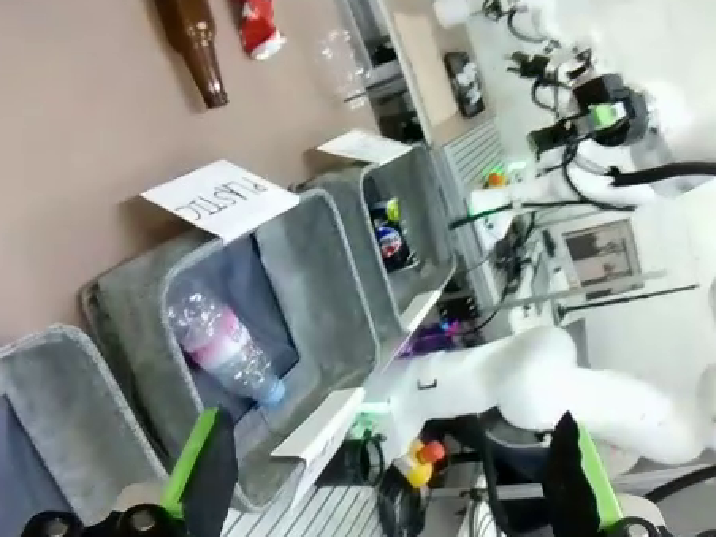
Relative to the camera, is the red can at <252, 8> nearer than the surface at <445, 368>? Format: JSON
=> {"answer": true}
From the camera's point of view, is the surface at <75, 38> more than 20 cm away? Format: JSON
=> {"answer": true}
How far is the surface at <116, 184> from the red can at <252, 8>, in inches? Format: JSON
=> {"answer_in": 12.6}
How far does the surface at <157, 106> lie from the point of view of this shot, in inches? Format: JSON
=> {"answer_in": 21.6}
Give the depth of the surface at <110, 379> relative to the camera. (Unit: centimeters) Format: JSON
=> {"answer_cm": 33.8}
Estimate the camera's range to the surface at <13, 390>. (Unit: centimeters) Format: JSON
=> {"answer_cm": 34.3}
